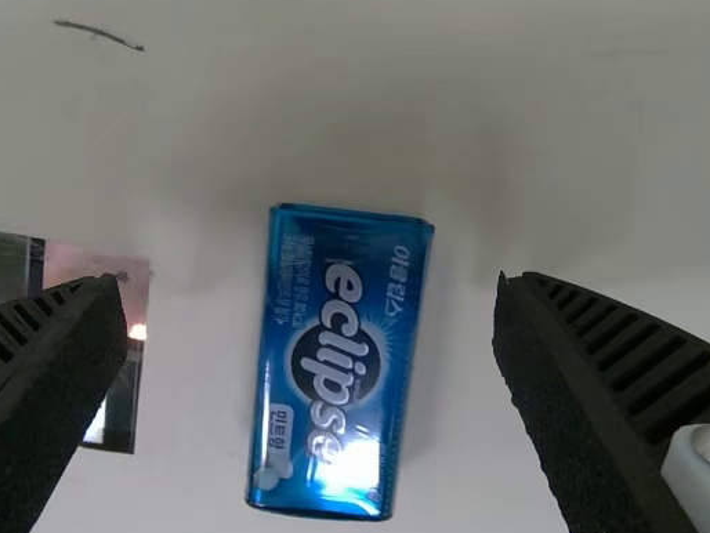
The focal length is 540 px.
Could you estimate how far the point at (x=589, y=205) is from the camera? Measure in inches. Reply in plain English. -> Judging by eye, the point at (x=589, y=205) is 5.8 inches from the camera.
Find out if the point at (x=279, y=209) is farther than 4 inches from the camera -> yep
Estimate the distance between the camera and the point at (x=254, y=504). Measure in inches. Reply in plain English. -> The z-distance from the camera to the point at (x=254, y=504) is 5.4 inches.
Report the depth value at the point at (x=50, y=227). Measure in inches. Reply in plain English. -> The point at (x=50, y=227) has a depth from the camera of 5.7 inches.
Along the viewing direction, how far away is the point at (x=696, y=318)? Measure in inches. Reply in plain English. -> The point at (x=696, y=318) sits 6.0 inches from the camera.
Camera distance of the point at (x=236, y=265)? Measure in inches. Reply in plain English. -> The camera depth at the point at (x=236, y=265) is 5.8 inches.
Camera distance of the point at (x=524, y=10)? Measure in inches. Reply in plain English. -> The distance from the camera to the point at (x=524, y=10) is 5.4 inches.
